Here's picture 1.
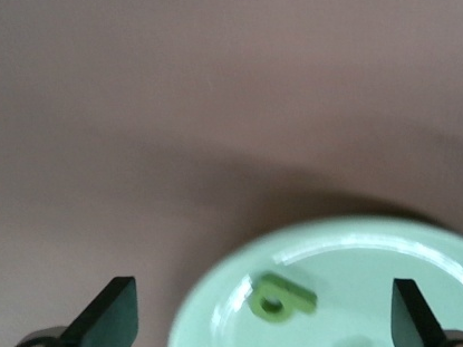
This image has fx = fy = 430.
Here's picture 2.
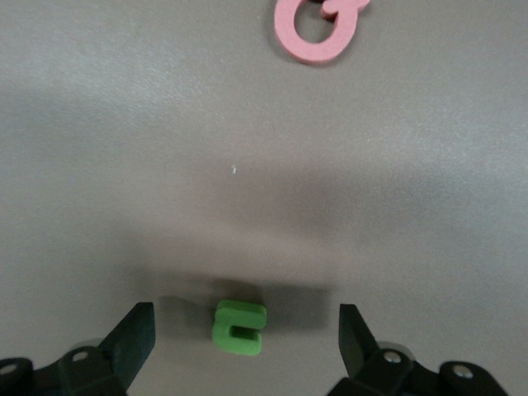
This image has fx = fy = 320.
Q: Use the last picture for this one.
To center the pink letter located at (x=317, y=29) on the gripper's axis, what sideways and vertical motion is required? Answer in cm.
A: Right by 3.2 cm, then up by 13.7 cm
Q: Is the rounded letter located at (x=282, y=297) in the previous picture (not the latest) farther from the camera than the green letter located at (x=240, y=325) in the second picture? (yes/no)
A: Yes
